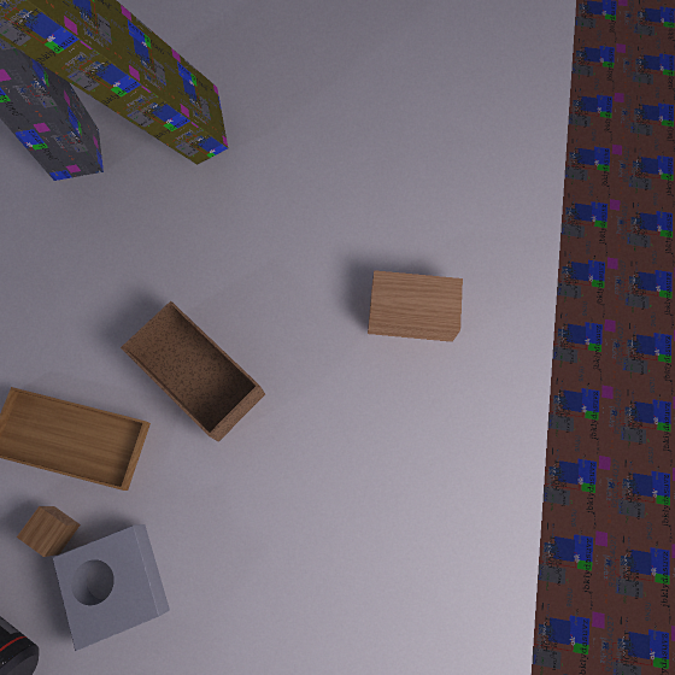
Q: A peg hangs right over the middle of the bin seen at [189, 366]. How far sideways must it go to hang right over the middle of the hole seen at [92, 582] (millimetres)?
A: about 157 millimetres
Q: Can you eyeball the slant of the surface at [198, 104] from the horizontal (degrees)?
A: about 63°
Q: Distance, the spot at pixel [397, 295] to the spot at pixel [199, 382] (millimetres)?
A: about 166 millimetres
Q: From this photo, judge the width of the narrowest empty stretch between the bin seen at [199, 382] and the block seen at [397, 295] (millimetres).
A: about 93 millimetres
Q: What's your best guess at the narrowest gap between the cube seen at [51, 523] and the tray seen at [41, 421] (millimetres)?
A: about 23 millimetres
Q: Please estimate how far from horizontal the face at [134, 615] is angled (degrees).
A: about 0°
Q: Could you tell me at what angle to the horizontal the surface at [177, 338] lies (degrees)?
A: about 0°
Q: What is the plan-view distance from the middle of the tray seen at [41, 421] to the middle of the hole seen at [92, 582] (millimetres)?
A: about 105 millimetres
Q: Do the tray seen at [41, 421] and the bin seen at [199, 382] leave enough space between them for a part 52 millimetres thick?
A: no
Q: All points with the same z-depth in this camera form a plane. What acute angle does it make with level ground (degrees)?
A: about 16°
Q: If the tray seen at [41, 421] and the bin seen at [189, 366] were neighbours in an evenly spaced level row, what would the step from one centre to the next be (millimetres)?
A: about 105 millimetres
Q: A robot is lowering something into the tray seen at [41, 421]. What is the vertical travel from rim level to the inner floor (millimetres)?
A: about 10 millimetres
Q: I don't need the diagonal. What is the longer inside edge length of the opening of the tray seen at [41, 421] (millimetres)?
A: about 104 millimetres
